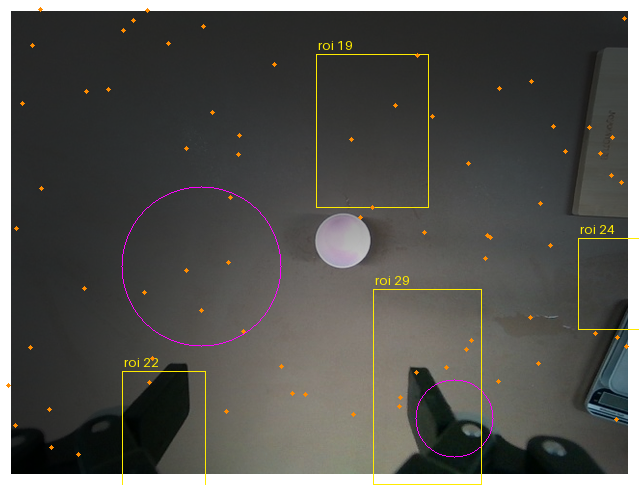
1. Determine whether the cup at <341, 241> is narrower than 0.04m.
No
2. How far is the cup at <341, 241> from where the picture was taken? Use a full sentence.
The distance between the lens and the cup at <341, 241> is 0.582m.
